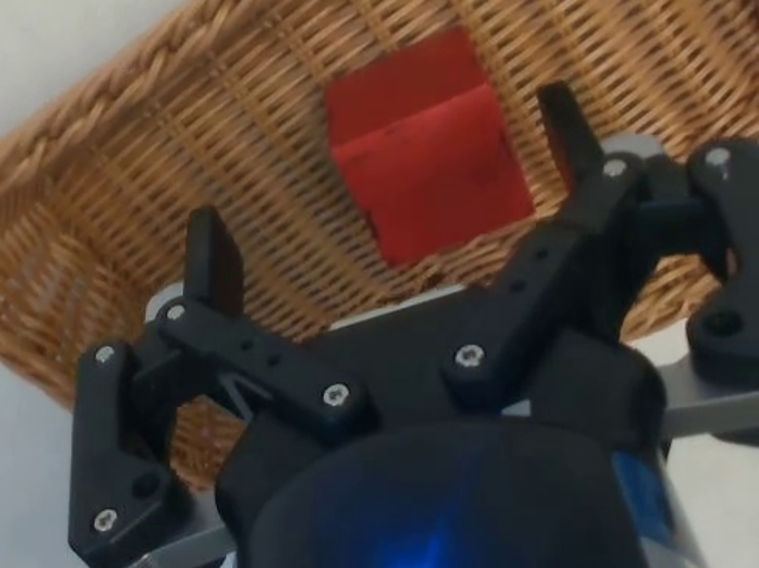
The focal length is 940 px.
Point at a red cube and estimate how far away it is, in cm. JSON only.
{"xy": [429, 146], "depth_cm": 28.1}
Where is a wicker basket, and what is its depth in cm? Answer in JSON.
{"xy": [78, 237], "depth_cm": 36.2}
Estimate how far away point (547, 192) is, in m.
0.36
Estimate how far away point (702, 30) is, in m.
0.32
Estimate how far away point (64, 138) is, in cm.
28.2
